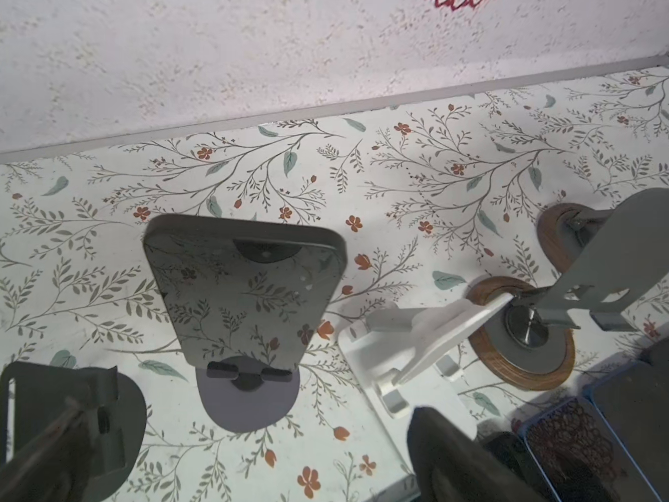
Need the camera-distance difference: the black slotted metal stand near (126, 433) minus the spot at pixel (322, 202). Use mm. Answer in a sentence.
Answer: I'd say -130 mm.
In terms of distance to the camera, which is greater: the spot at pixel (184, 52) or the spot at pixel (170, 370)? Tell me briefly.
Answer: Probably the spot at pixel (184, 52).
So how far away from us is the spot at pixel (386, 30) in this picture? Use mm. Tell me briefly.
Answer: Roughly 398 mm.
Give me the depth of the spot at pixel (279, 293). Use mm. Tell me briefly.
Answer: 133 mm, roughly.
